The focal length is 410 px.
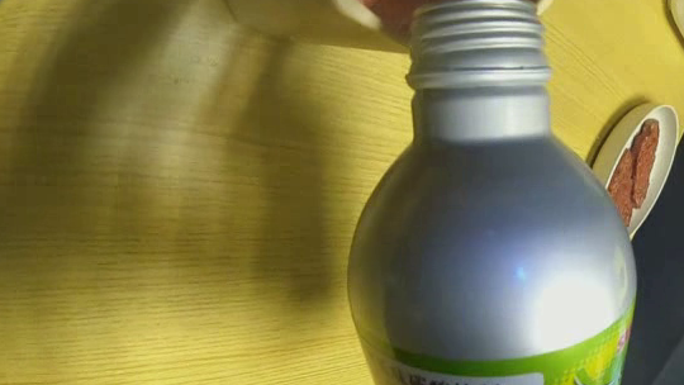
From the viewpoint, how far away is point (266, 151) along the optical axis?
0.761 feet

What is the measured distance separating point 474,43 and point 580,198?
3.9 cm

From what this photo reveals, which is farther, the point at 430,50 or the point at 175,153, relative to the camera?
the point at 175,153

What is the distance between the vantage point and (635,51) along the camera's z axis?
1.094ft

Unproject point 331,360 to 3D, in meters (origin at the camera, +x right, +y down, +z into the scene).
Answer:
(-0.016, 0.148, 0.308)

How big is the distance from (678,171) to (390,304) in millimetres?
714

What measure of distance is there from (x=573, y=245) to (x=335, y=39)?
0.368ft

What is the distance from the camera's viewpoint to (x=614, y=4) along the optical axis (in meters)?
0.291

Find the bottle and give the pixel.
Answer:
(493, 308)

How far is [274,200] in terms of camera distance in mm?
245

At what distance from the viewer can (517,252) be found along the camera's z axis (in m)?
0.062

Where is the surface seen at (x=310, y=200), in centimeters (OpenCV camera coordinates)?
(-1.9, 0.5, 25.6)

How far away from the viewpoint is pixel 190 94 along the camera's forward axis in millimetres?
200

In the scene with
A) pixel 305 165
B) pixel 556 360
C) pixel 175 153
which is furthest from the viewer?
pixel 305 165

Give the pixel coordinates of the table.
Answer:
(134, 245)

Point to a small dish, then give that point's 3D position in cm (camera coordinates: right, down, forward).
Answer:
(640, 162), at (33.3, -5.5, 39.0)

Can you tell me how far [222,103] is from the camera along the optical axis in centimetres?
21.0

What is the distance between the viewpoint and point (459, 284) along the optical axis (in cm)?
6.4

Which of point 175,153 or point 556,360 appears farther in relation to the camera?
point 175,153
